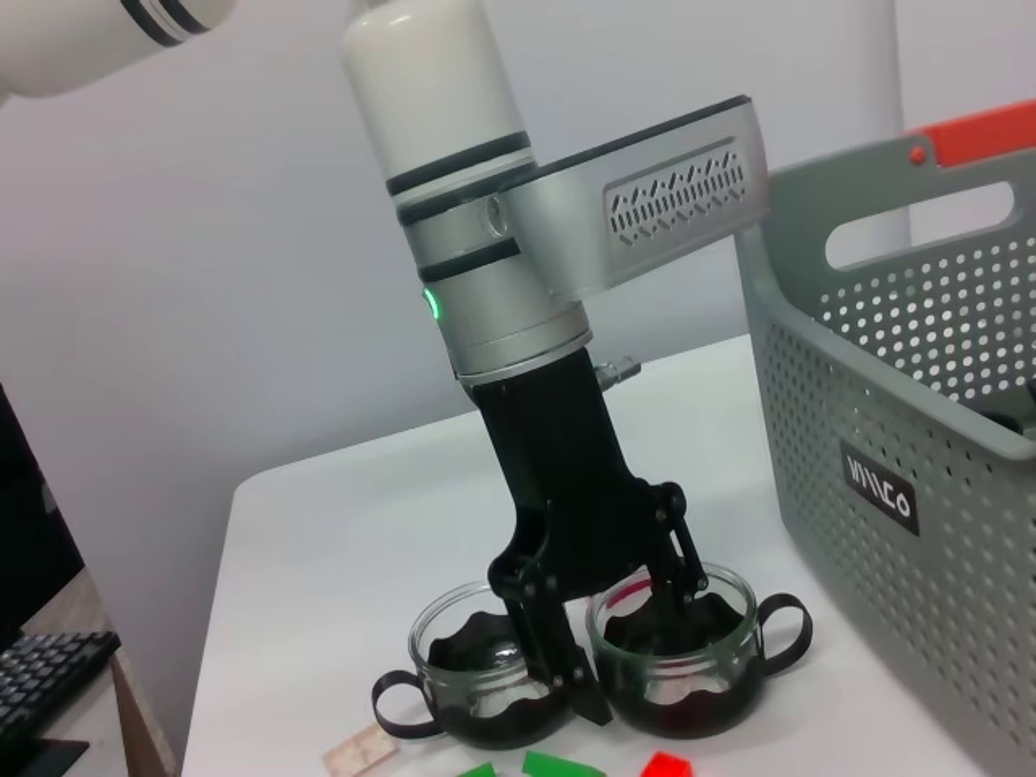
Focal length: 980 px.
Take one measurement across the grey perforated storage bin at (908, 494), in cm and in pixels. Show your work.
True size ≈ 26.0 cm
Edge pixels: (887, 143), (887, 662)
Apparent size = 662 - 143 = 519 px
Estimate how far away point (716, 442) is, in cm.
65.6
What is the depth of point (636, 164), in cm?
34.5
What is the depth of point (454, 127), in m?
0.362
